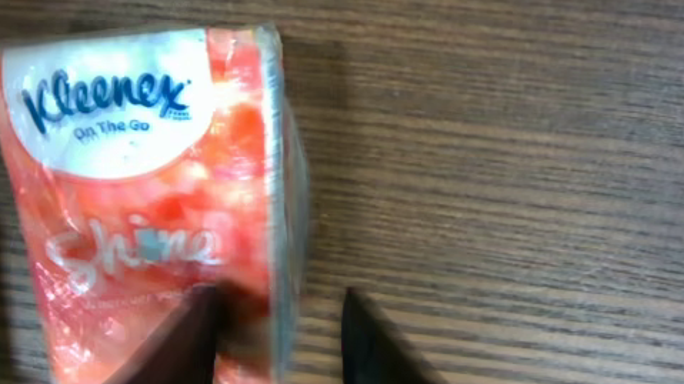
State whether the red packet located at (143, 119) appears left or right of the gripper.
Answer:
left
